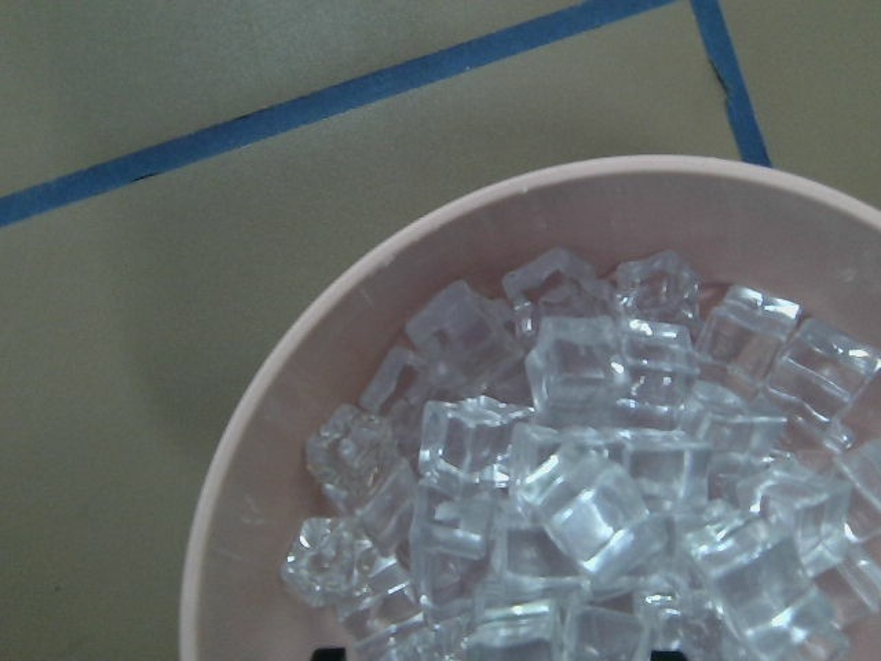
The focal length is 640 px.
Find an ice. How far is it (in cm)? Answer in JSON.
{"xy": [576, 371], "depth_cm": 17.2}
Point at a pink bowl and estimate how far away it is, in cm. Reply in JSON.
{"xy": [753, 226], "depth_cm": 15.4}
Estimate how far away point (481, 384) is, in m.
0.18
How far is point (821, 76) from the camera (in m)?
0.23
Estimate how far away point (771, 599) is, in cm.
14.7
